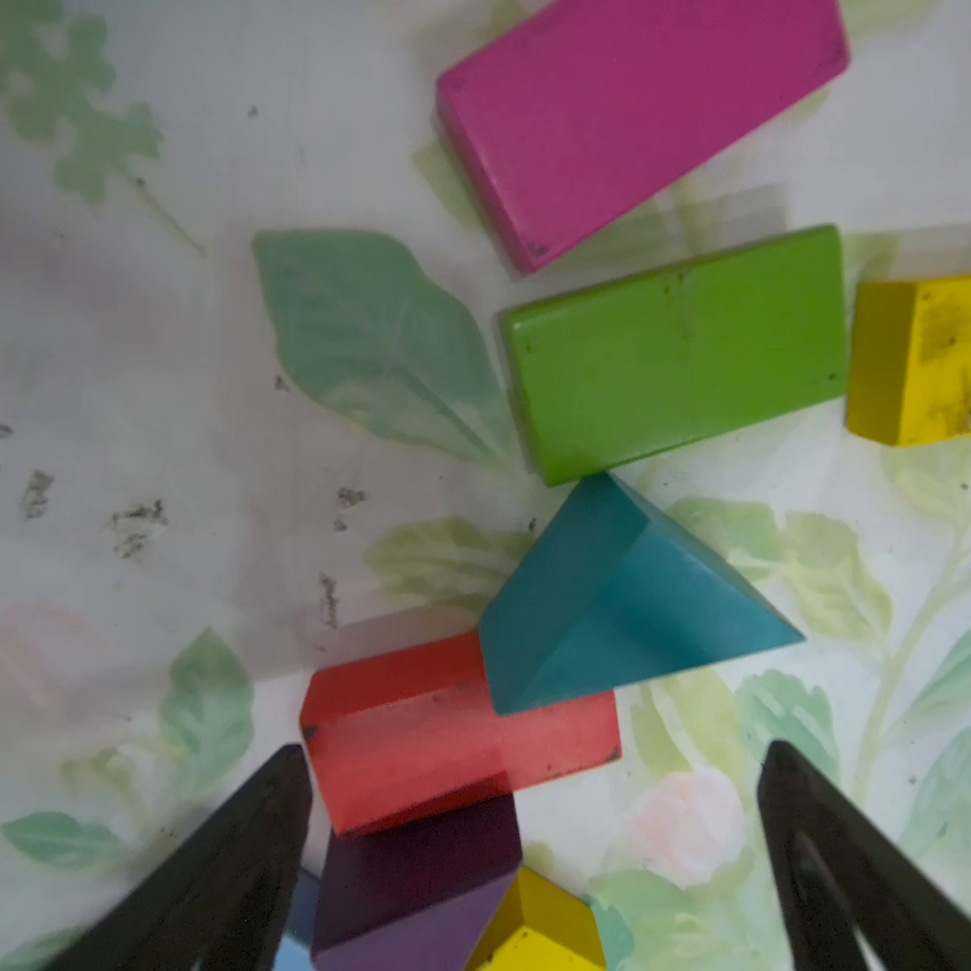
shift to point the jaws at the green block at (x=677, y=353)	Right by 2.4cm, up by 6.2cm
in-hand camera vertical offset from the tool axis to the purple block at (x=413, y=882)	Down by 2.2cm
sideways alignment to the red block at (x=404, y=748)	Left by 2.6cm
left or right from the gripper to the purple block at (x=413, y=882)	Left
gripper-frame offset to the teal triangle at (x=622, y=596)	Right by 1.3cm, up by 3.1cm, forward by 0.8cm
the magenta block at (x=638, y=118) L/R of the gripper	Right
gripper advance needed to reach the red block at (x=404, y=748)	0.8cm
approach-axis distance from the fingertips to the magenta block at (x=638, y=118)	3.8cm
